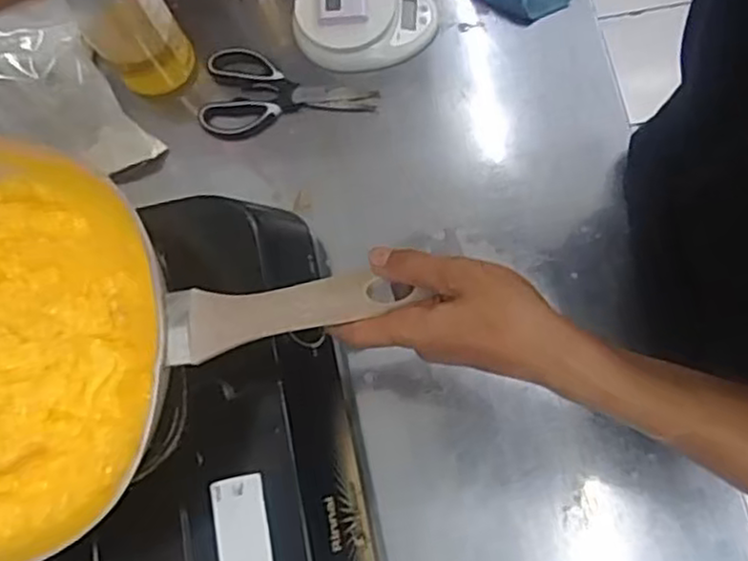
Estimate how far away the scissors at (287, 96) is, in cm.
74.8
